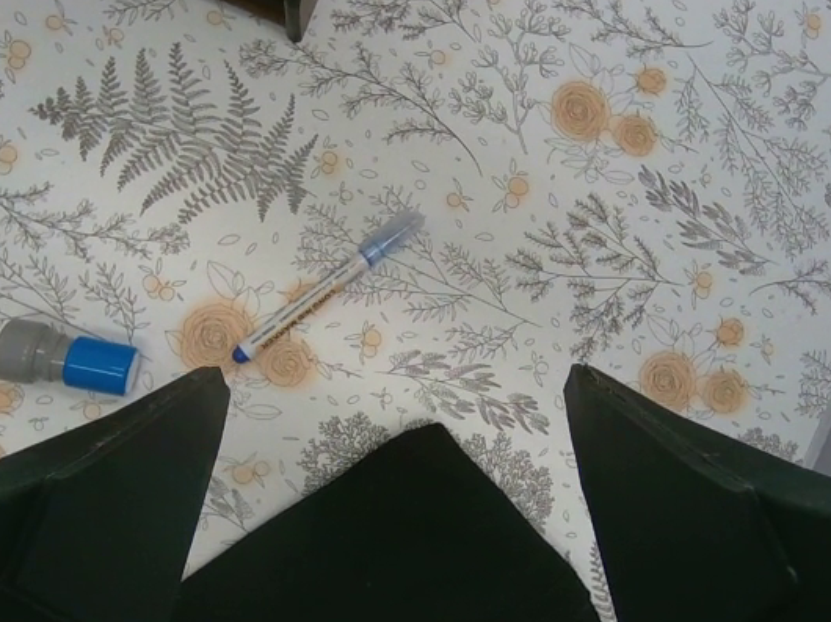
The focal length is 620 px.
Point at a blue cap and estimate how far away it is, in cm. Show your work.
Location: (97, 364)
Opposite edges: (64, 359), (135, 373)
Span in the image = √((135 - 64)² + (373 - 359)²) = 72 px
Actual span ≈ 3.5 cm
Depth = focal length × actual span / span in the image = 620 × 3.5 / 72 = 30.1 cm
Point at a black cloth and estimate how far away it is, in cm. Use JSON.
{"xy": [408, 566], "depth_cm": 34.6}
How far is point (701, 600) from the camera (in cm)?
8.2
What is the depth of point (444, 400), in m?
0.369
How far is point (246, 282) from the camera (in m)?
0.354
